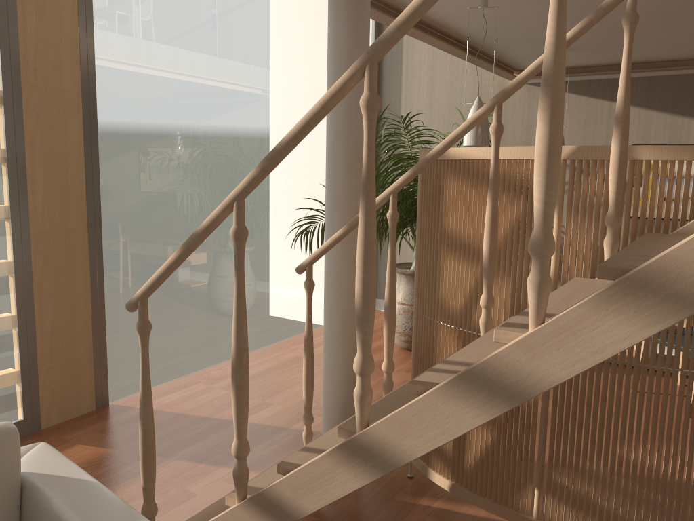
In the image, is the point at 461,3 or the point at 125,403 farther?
the point at 125,403

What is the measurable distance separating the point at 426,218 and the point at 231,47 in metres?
2.57

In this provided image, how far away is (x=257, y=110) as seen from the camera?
487cm

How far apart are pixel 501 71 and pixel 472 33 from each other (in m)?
1.15

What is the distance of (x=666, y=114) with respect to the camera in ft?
16.5

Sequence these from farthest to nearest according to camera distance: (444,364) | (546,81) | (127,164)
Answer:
1. (127,164)
2. (444,364)
3. (546,81)

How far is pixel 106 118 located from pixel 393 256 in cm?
224

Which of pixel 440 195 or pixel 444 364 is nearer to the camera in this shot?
pixel 444 364

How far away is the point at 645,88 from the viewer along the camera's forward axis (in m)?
5.09

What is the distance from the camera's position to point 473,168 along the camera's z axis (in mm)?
2505

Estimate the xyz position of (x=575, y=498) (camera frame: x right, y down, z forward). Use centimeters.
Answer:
(89, 93, 235)

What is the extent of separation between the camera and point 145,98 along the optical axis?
394 cm

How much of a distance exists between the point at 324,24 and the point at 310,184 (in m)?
1.47

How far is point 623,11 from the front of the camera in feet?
11.4

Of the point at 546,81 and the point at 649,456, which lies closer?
the point at 546,81

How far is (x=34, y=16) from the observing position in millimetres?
3255

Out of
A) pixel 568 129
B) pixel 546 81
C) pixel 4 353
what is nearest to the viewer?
pixel 546 81

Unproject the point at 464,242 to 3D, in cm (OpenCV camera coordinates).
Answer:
(50, -8, 257)

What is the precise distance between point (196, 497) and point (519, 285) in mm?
1781

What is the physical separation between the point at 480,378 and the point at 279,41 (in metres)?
4.32

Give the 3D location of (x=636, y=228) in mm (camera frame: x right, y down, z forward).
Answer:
(1025, -112, 2131)

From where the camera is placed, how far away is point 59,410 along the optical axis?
3.61 m

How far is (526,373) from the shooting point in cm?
127
